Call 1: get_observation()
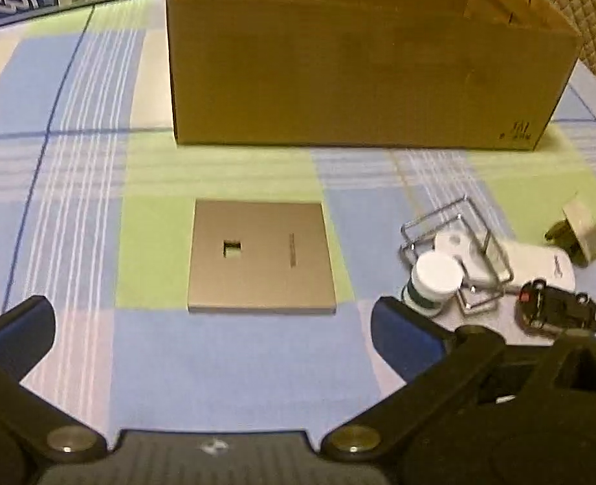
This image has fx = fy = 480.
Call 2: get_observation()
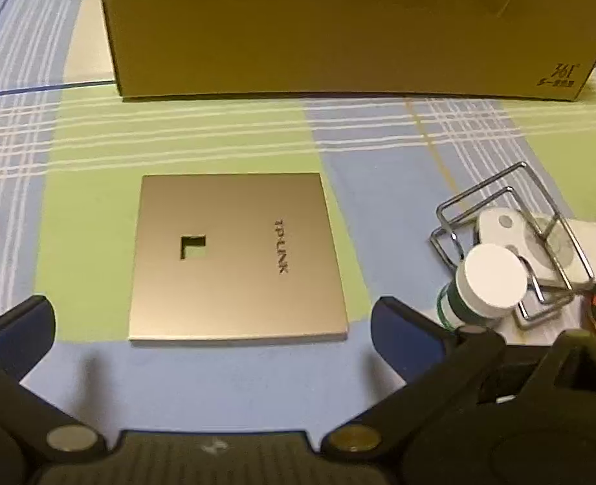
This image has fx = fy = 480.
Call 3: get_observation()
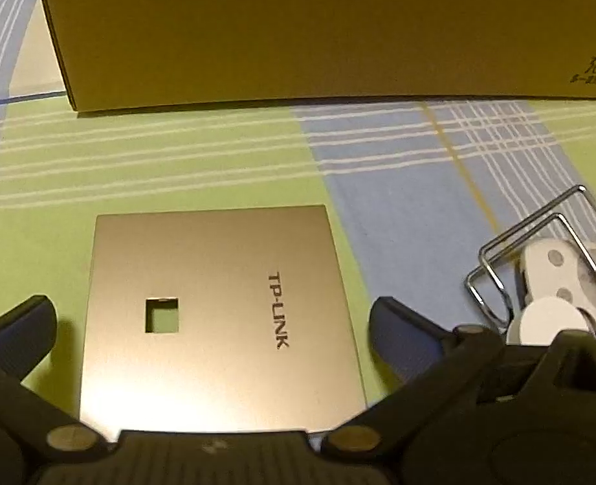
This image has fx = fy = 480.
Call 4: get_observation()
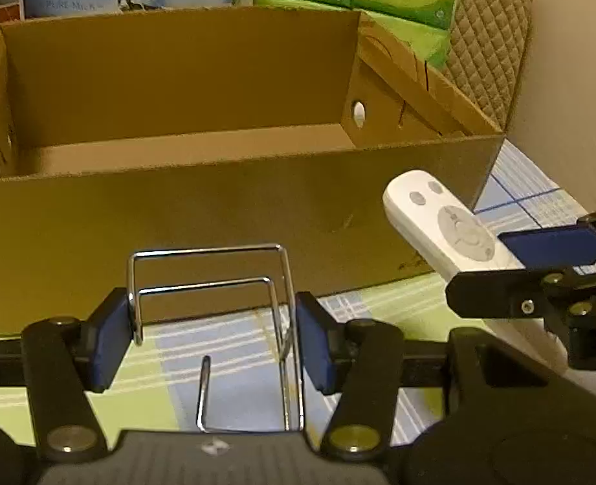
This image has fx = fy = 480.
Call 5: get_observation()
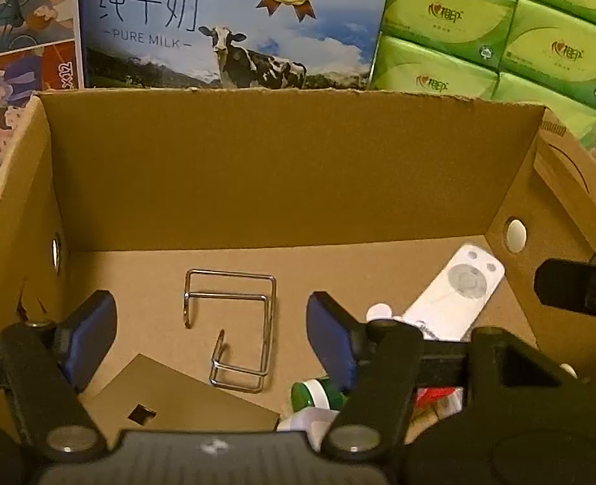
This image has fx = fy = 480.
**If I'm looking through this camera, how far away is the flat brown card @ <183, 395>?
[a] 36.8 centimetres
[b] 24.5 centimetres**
[b] 24.5 centimetres

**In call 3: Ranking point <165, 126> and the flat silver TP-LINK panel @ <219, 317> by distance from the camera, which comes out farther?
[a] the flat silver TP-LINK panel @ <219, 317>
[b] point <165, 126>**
[b] point <165, 126>

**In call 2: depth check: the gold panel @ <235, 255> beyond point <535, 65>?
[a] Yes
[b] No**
[b] No

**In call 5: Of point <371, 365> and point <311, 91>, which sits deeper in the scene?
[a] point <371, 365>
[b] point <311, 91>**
[b] point <311, 91>

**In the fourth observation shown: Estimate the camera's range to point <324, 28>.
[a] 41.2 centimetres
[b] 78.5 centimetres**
[a] 41.2 centimetres

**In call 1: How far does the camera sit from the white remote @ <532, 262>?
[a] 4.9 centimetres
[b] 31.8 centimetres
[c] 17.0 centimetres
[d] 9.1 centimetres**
[b] 31.8 centimetres

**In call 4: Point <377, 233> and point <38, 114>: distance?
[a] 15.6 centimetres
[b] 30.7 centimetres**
[b] 30.7 centimetres

